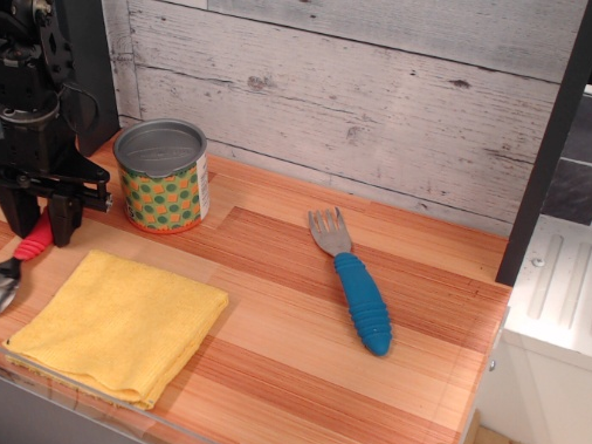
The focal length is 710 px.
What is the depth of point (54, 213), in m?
0.49
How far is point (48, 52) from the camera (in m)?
0.41
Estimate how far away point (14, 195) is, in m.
0.49
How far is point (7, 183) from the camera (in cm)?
48.5
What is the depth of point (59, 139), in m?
0.47
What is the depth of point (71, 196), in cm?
48.1
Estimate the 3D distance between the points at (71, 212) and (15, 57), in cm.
11.2
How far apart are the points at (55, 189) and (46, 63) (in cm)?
9.9
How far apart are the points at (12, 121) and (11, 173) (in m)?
0.06
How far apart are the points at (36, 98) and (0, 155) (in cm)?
6.9
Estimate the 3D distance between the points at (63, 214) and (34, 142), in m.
0.06
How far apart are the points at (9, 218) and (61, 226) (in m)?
0.04
